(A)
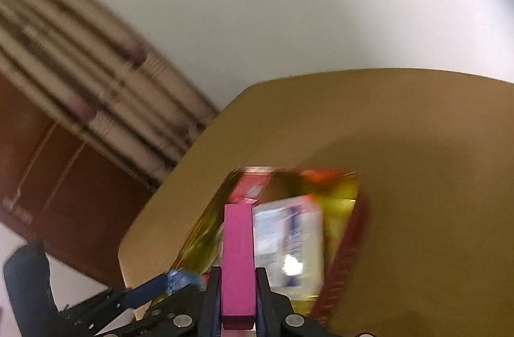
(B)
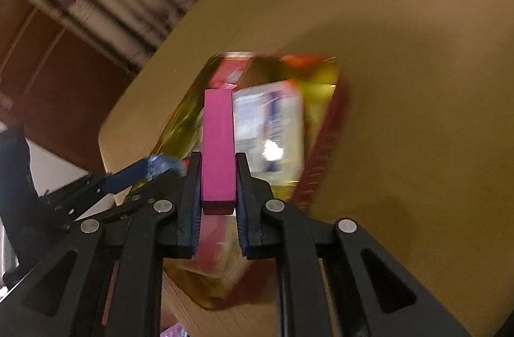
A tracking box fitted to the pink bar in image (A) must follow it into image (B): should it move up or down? up
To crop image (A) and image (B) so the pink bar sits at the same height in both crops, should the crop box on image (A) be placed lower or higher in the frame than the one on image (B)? lower
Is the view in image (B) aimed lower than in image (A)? yes
